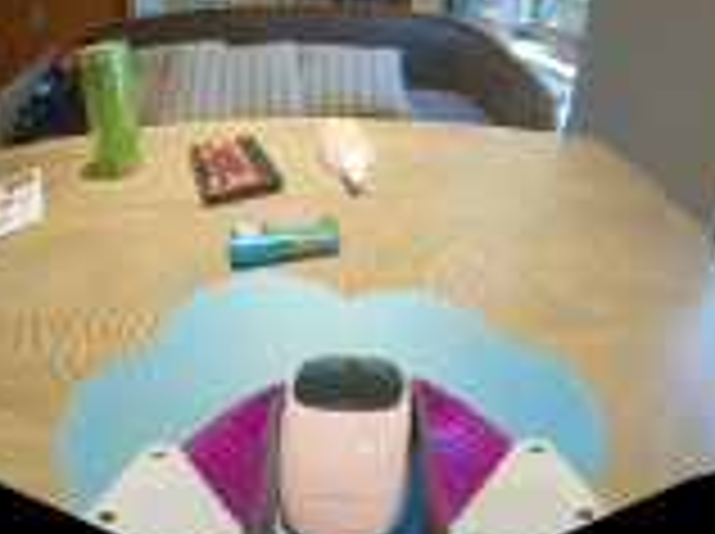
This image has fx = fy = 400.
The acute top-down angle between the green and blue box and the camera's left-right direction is 19°.
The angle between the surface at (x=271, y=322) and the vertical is 89°.
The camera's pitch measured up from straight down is 49°.
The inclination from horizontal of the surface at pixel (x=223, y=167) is 1°.
